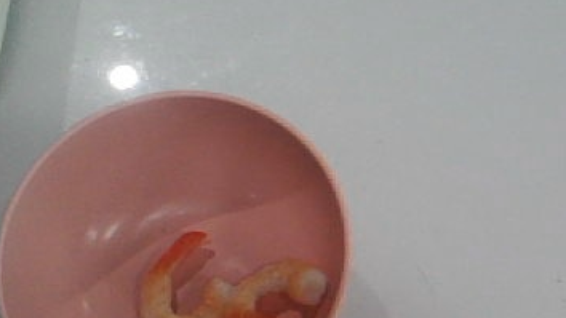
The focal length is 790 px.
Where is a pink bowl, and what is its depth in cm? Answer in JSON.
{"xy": [160, 165], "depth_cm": 34.8}
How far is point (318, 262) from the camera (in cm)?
32.9
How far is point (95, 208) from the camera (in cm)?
34.1
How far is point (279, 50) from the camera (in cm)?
40.6
